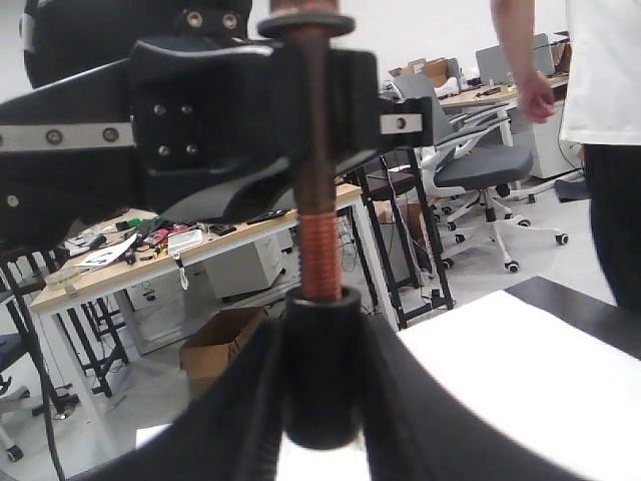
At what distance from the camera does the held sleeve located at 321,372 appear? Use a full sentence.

The held sleeve located at 321,372 has a depth from the camera of 0.106 m.

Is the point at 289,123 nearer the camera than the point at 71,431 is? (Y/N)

Y.

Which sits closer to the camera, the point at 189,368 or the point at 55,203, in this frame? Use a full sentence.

Between the point at 189,368 and the point at 55,203, the one that comes first in depth is the point at 55,203.

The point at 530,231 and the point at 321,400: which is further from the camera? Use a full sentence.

Of the two, the point at 530,231 and the point at 321,400, the farther is the point at 530,231.

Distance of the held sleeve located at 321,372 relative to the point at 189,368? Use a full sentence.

distance from the point at 189,368 to the held sleeve located at 321,372 is roughly 2.242 m

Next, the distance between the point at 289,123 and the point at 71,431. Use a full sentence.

The direct distance between the point at 289,123 and the point at 71,431 works out to 2.689 m.

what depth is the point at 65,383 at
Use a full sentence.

The camera's distance to the point at 65,383 comes out to 2.637 m.

